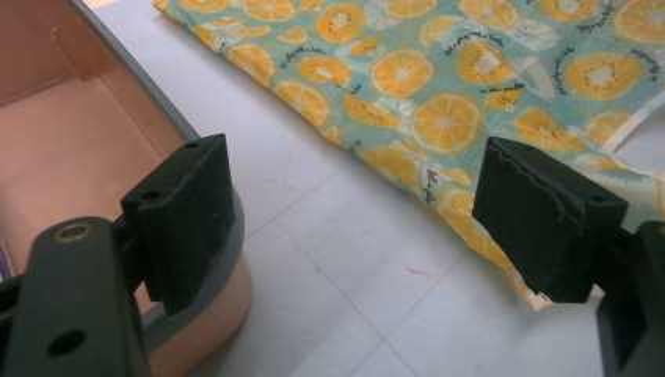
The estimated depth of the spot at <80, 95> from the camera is 25.6 cm.
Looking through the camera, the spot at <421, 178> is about 19.0 cm away.
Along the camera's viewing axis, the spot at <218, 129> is 24.4 cm out.
